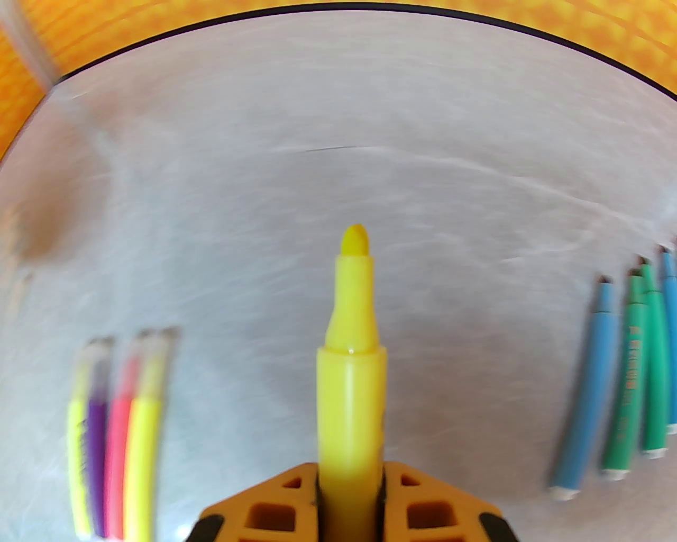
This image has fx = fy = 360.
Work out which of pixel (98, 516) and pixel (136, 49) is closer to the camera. pixel (98, 516)
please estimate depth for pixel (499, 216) 185 mm
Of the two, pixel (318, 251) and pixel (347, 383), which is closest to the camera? pixel (347, 383)
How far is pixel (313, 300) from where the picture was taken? 180 mm
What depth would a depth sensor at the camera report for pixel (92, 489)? 141 mm
